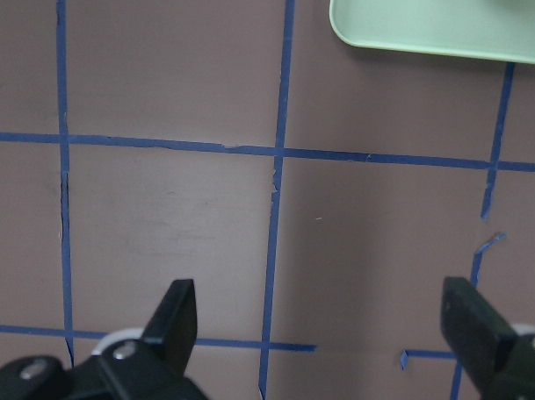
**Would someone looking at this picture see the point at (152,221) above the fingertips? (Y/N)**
Y

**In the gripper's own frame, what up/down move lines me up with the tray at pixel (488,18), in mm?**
155 mm up

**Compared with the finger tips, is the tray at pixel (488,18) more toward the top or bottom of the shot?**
top

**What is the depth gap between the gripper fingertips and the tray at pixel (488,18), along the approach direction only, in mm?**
about 308 mm

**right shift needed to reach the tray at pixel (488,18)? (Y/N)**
Y

